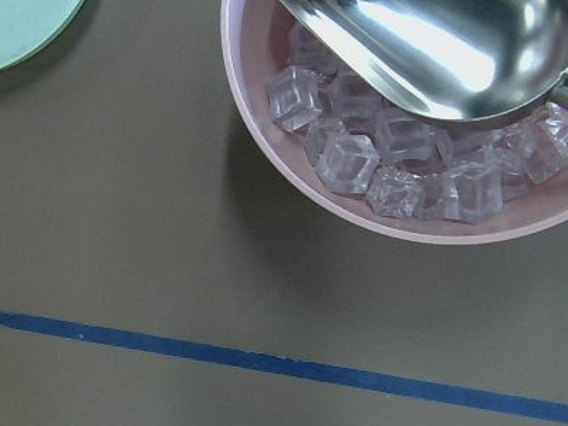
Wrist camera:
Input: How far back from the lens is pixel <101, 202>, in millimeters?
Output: 387
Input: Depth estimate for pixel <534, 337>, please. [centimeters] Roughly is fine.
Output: 36
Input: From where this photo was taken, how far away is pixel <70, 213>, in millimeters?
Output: 388
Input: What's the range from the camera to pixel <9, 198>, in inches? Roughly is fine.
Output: 15
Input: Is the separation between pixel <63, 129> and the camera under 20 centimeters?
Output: No.
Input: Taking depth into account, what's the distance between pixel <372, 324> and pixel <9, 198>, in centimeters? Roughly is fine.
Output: 23
